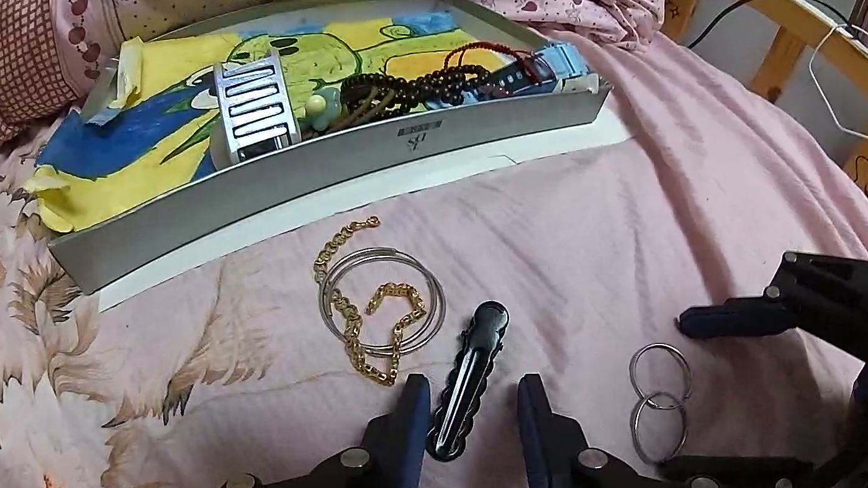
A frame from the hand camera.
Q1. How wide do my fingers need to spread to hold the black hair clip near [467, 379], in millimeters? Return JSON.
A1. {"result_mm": 12}

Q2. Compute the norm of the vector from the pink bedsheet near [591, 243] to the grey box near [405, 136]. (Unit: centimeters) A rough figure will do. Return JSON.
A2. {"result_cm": 10}

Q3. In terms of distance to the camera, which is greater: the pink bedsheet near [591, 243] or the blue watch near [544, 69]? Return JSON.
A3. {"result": "blue watch"}

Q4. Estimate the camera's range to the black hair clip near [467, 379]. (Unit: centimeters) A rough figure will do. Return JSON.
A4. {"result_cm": 12}

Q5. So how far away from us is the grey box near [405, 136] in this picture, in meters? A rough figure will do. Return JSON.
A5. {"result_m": 0.17}

